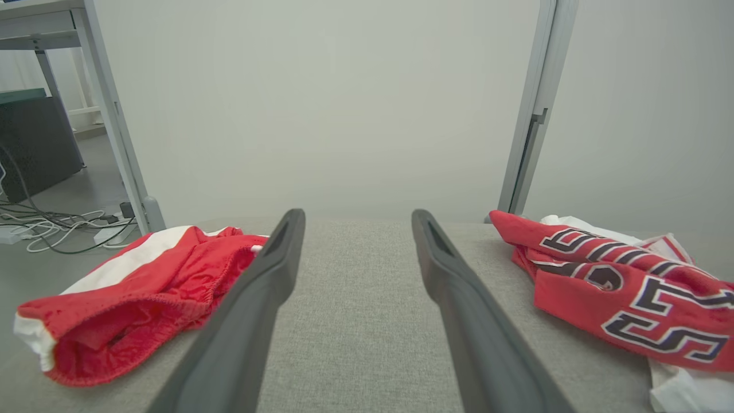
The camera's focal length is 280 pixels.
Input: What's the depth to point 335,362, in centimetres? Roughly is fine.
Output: I'd estimate 22 centimetres.
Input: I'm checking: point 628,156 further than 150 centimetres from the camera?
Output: No
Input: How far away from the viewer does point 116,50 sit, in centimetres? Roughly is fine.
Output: Approximately 63 centimetres.
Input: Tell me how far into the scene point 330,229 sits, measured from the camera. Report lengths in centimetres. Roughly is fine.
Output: Close to 41 centimetres.
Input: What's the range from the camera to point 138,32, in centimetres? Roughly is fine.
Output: I'd say 61 centimetres.
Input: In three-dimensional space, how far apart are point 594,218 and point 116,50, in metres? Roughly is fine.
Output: Close to 1.23 metres.
